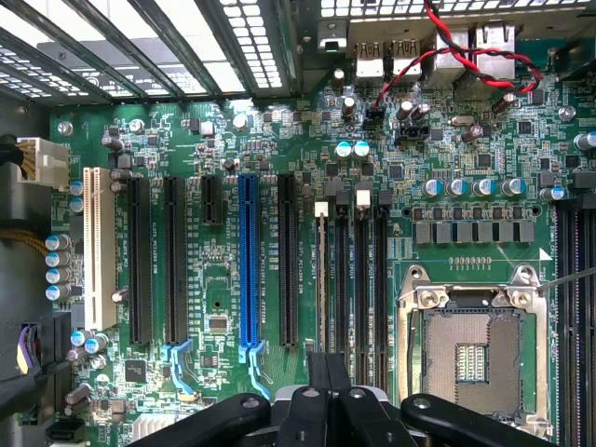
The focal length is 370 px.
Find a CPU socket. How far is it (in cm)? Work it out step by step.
Position in the image: (480, 358)
Edge pixels: (398, 350), (547, 350)
Size in the image = 547 - 398 = 149 px
Real size ~ 7.7 cm
Distance = focal length * real size / size in the image = 370 * 7.7 / 149 = 19.1 cm
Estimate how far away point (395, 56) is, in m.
0.180
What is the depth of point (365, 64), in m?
0.180
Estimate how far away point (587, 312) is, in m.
0.183
